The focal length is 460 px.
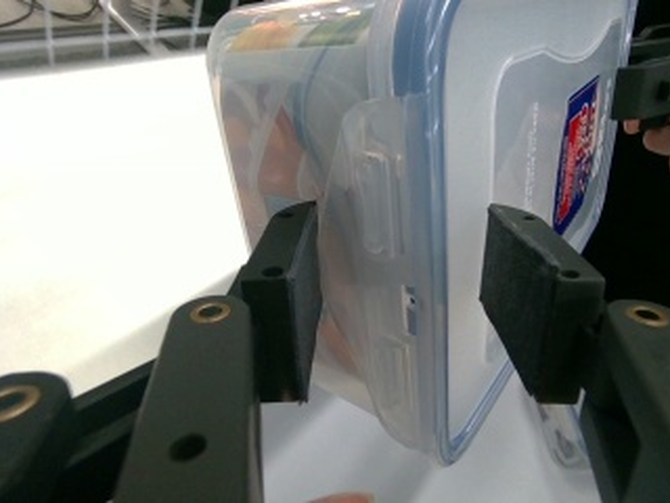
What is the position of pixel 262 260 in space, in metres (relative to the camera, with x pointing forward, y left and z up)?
(0.089, 0.014, -0.002)

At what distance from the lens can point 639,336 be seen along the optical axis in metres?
0.067

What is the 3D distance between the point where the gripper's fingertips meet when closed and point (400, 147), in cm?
2.0

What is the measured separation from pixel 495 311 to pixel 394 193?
3.8 cm

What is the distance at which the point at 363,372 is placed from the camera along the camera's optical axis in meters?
0.159

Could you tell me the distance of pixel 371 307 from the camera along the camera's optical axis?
134mm

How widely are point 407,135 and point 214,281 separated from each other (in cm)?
33.4

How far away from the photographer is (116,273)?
379mm

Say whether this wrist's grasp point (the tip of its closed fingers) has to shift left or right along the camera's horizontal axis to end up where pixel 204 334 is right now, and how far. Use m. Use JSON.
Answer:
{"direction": "left", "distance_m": 0.034}

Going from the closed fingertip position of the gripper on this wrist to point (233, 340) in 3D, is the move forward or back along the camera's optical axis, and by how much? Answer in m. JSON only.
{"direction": "back", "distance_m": 0.035}

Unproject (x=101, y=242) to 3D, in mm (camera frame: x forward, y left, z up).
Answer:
(393, 193, 8)

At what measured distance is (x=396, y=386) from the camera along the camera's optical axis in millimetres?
147

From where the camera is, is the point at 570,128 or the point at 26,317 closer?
the point at 570,128

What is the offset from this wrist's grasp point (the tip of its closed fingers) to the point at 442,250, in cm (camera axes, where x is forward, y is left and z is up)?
(0.5, -1.3, -0.4)

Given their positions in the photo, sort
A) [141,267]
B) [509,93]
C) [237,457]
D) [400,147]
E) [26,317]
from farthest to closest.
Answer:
[141,267] > [26,317] > [509,93] > [400,147] > [237,457]

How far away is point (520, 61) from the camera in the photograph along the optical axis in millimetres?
138

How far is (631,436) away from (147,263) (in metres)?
0.386

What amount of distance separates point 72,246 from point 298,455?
0.804 ft

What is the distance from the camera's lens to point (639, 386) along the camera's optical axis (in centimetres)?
5.9

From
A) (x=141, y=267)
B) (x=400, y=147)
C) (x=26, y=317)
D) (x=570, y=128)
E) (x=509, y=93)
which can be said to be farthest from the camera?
(x=141, y=267)

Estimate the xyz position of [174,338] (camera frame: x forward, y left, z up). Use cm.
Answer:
(7.2, 2.5, -1.3)

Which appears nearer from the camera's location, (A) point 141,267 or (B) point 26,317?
(B) point 26,317

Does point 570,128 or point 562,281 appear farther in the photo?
point 570,128

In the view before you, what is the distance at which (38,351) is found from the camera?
12.82 inches

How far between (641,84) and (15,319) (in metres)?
0.403

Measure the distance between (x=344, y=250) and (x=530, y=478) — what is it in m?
0.383

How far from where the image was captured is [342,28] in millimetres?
107
